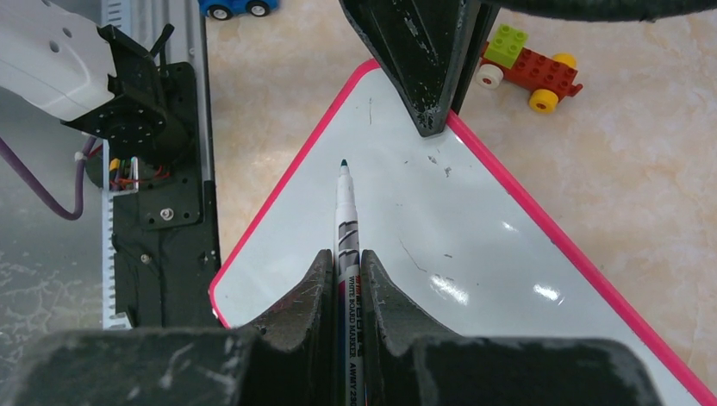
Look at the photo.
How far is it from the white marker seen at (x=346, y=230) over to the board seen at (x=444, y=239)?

7.8 cm.

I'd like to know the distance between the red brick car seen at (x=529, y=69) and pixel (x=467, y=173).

27.4 cm.

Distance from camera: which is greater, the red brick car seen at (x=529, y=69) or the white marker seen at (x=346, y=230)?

The red brick car.

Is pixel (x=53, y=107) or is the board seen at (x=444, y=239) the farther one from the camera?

Pixel (x=53, y=107).

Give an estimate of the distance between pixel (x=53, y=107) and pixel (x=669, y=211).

56.4 cm.

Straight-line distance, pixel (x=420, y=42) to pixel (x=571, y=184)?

31.1 cm.

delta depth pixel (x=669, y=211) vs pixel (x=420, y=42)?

21.9 cm.

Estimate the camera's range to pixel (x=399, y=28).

16.4 cm.

